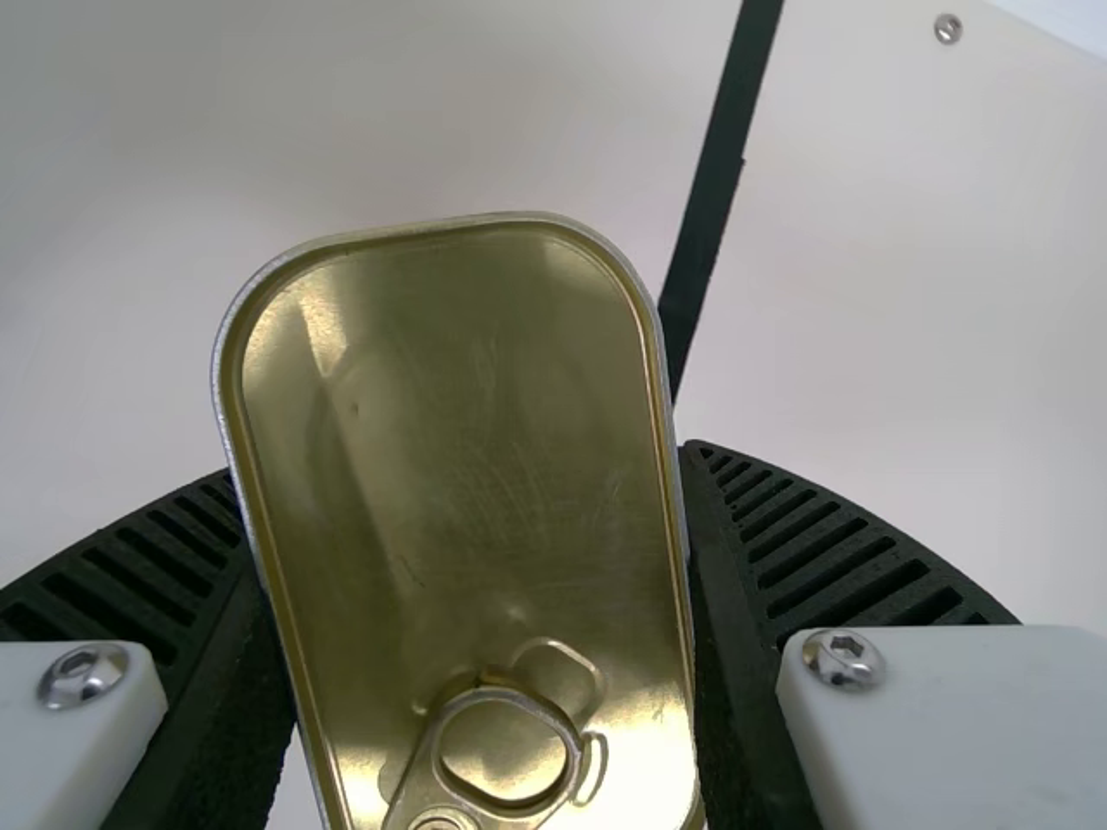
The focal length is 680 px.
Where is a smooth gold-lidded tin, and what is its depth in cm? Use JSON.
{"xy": [443, 396], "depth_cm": 8.5}
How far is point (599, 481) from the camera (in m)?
0.088
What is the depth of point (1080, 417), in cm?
32.3
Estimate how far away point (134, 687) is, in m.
0.062
